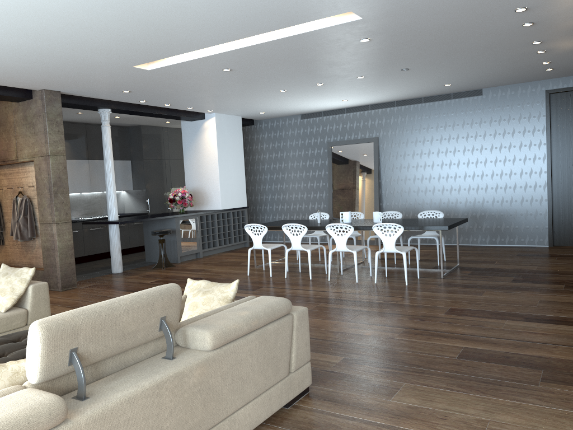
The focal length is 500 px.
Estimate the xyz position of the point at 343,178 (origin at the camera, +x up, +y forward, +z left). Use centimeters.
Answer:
(81, 1098, -127)

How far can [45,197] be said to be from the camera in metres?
7.45

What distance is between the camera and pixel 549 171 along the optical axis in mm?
8924

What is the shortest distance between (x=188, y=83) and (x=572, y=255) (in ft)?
21.9

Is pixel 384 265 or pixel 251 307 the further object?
pixel 384 265

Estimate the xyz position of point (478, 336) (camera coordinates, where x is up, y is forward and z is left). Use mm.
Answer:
(-1058, 4316, -1667)

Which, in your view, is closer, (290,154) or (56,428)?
(56,428)

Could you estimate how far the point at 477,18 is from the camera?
16.7ft

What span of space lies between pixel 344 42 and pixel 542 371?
3.96m

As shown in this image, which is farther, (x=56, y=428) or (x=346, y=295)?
(x=346, y=295)

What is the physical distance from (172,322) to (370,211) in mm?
8469

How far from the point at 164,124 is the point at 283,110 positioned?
3076 millimetres

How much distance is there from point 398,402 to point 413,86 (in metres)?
6.76

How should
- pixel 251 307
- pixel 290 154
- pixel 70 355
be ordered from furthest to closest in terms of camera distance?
pixel 290 154 → pixel 251 307 → pixel 70 355

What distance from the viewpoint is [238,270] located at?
27.7ft

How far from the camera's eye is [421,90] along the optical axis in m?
9.21

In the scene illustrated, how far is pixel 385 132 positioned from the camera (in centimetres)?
1048

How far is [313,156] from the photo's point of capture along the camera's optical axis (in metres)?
11.4

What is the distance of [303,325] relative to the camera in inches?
129

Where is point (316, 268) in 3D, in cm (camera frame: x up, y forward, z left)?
(-88, 816, -50)

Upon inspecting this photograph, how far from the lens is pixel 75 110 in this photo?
9.25m

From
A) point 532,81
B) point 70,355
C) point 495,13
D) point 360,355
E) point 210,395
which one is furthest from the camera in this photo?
point 532,81

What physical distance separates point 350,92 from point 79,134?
19.6 feet
